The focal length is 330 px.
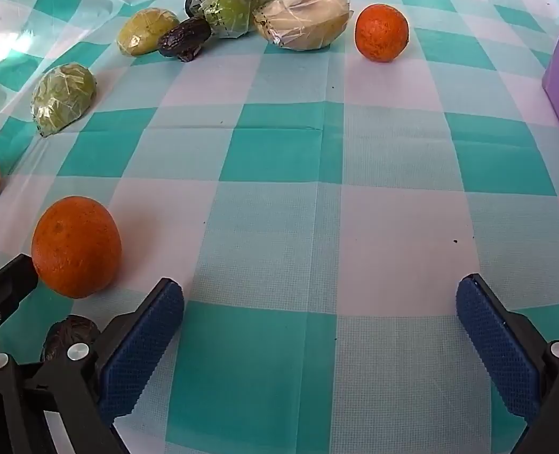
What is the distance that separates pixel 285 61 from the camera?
19.5 cm

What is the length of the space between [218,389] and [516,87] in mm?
241

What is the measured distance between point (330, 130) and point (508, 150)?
0.096 meters

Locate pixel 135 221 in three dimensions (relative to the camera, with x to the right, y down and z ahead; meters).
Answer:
(-0.067, -0.001, 0.142)

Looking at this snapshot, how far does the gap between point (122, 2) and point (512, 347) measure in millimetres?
476

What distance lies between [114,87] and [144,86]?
3.2cm

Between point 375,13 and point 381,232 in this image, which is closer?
point 381,232

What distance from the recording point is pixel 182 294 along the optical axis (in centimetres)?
11.7

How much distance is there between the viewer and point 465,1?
0.804 feet

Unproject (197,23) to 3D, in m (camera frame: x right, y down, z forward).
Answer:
(-0.062, -0.139, 0.192)

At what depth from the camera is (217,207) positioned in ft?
0.460

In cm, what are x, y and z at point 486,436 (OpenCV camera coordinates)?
(6.6, 7.5, 7.9)

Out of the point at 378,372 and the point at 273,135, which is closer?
the point at 378,372

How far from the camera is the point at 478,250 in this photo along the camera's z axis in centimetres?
11.5

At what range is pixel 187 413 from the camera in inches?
3.88

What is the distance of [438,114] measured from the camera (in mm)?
156

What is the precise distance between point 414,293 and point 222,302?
0.230 ft

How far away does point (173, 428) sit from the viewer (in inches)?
3.77

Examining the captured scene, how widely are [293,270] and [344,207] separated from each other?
0.034m

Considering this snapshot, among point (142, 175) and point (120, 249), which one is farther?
point (142, 175)

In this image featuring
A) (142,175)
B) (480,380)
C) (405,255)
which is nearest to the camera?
(480,380)

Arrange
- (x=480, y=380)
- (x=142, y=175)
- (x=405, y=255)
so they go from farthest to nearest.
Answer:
(x=142, y=175) → (x=405, y=255) → (x=480, y=380)

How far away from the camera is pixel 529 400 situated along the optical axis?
0.051m
